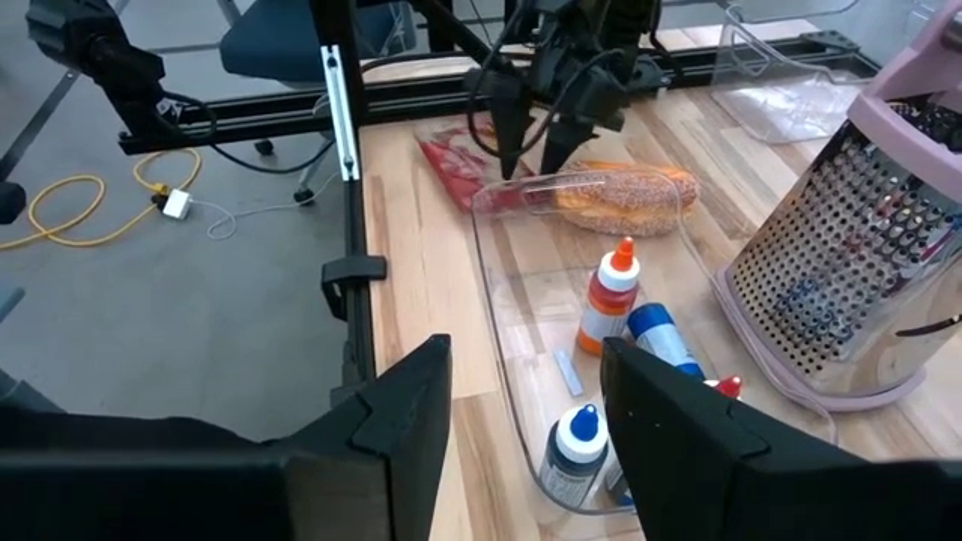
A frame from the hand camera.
Prompt: From what you can see on screen, is the small blue-capped bottle at (576, 451) up or down from the sugared bun at (623, 203)?
1. up
2. down
Response: 2

Prompt: Fingers open to 7 centimetres. Is the small blue-capped bottle at (576, 451) too wide for them?
1. No
2. Yes
Response: 1

Prompt: Using the sugared bun at (623, 203) as the baseline, is the small blue-capped bottle at (576, 451) farther from the camera or closer to it?
1. closer
2. farther
Response: 1

